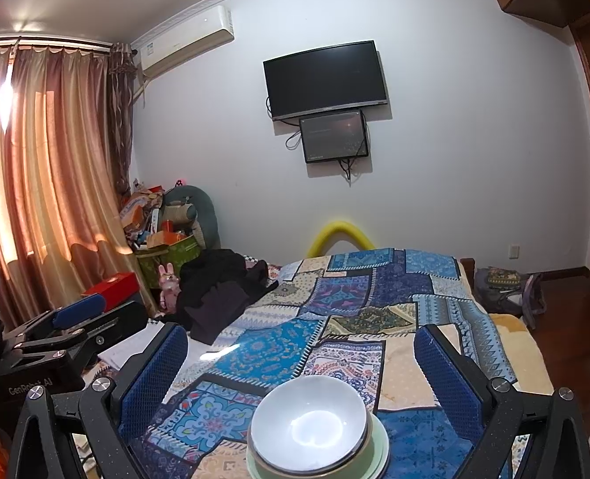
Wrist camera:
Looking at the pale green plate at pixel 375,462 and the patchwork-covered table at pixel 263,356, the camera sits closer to the pale green plate.
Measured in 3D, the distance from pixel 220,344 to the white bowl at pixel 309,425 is 48.9cm.
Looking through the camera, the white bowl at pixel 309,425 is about 29.7cm away.
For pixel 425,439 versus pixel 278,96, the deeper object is pixel 278,96.
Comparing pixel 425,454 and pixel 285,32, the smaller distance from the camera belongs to pixel 425,454.
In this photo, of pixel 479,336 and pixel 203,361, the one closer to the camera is pixel 479,336.
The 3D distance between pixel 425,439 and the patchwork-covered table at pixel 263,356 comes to 39.0cm.
